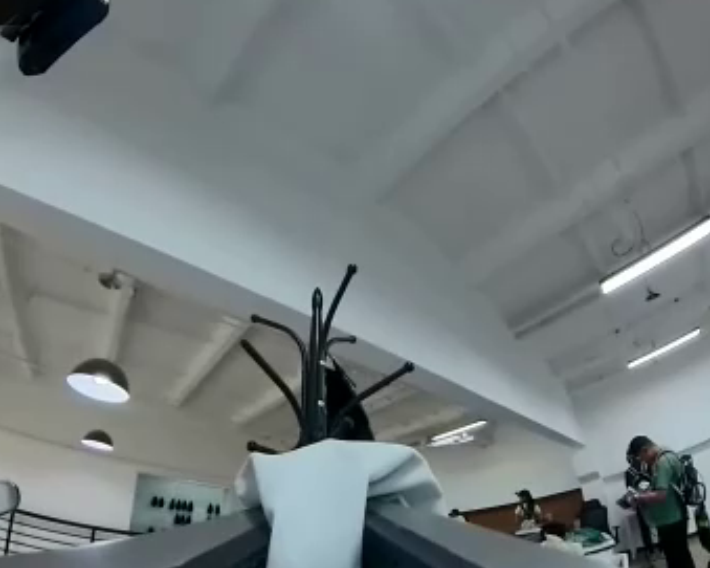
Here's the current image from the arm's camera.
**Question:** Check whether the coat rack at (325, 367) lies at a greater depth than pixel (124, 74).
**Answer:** No

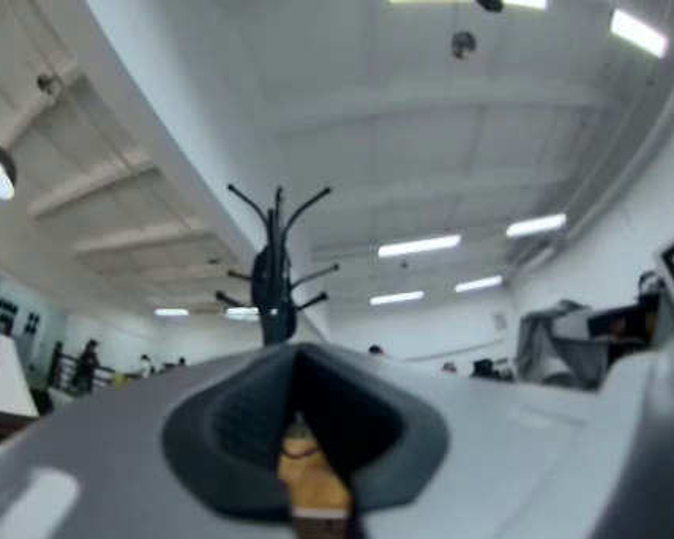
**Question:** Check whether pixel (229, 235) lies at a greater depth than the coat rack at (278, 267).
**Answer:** Yes

